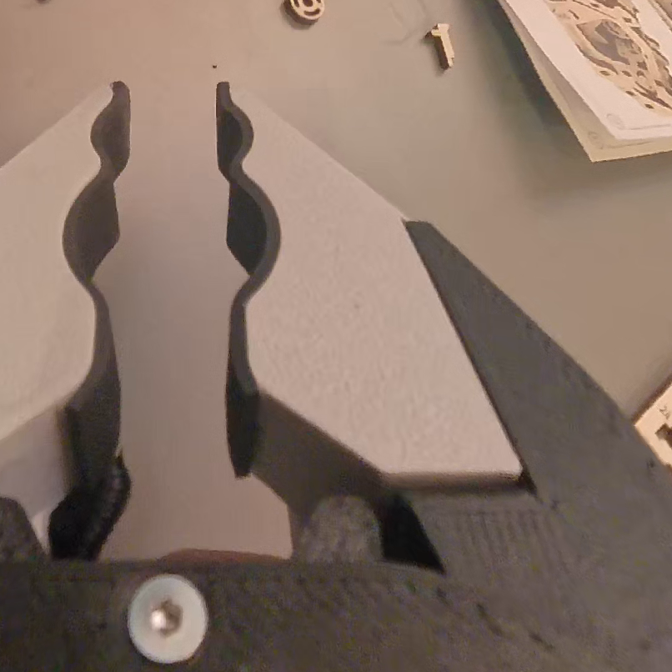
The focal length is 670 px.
farther one between pixel <245, 634> and pixel <282, 473> - Pixel <282, 473>
spatial distance pixel <285, 514> to pixel <280, 614> - 12.9cm
depth separation pixel <280, 614> to pixel <285, 514> - 12.6cm
true distance pixel <282, 473> to pixel <245, 634> - 2.5cm
